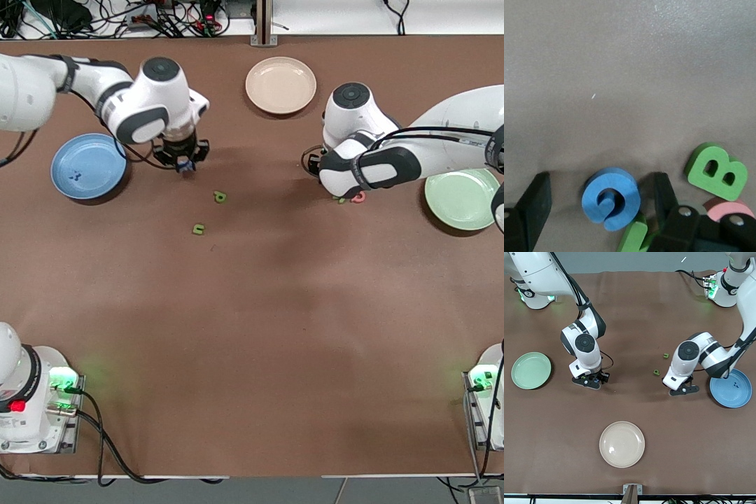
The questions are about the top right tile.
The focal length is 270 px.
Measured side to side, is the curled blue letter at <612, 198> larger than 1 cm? Yes.
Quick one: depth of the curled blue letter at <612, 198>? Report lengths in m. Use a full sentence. From the lens, the curled blue letter at <612, 198> is about 0.153 m away.
